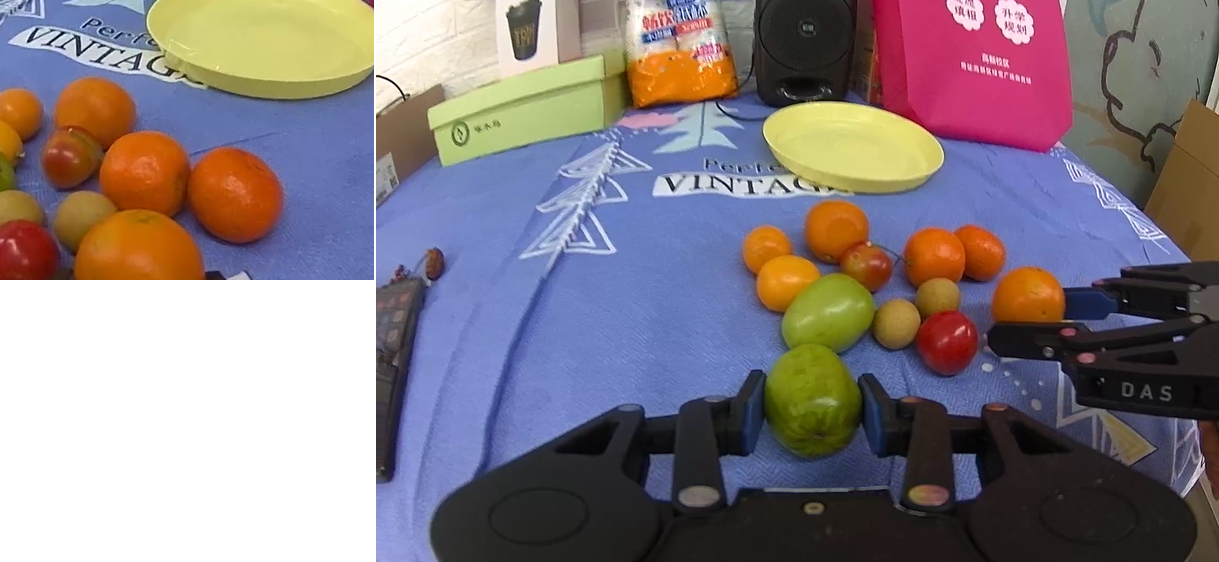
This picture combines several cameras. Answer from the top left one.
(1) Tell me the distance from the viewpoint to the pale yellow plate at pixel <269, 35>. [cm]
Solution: 35.7cm
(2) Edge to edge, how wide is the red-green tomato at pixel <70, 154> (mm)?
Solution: 30mm
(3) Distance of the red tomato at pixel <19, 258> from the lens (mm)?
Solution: 165mm
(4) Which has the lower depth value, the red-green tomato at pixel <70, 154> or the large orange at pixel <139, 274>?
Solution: The large orange
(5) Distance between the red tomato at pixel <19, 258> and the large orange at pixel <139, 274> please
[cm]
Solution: 5.8cm
